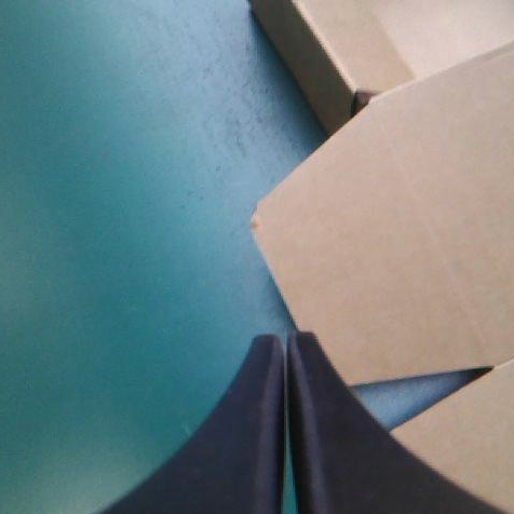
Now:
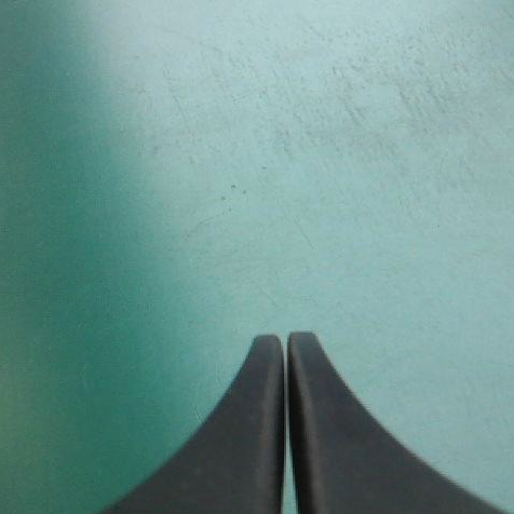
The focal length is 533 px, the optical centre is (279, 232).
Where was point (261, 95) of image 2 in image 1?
[208, 73]
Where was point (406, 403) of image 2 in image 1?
hidden
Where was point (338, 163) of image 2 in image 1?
[290, 156]
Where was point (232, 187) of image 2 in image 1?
[190, 194]
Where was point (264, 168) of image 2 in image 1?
[218, 169]
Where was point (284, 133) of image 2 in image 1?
[235, 122]
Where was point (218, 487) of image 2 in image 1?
on the gripper
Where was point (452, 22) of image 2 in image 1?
out of view
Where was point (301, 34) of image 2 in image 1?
out of view
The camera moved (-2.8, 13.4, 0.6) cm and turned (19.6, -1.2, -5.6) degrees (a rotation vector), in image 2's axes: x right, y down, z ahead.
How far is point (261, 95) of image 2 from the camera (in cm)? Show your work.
Match in image 1: (208, 73)
Lens distortion: small
Corrected for the turn = (208, 73) rotated by (-19.6, 1.2, 5.6) degrees = (229, 254)
Parallax in y = 254 - 95 = 159 px
Pixels from centre = 254 - 232 = 22 px
Depth = (focal length × move down - pixels from centre × move ahead) / parallax = (533 × 13.4 - 22 × 0.6) / 159 = (7142.2 - 13.2) / 159 = 7129 / 159 = 44.8 cm
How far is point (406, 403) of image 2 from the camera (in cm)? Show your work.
Match in image 1: hidden, so can't triangulate
Depth ≈ 28.1 cm
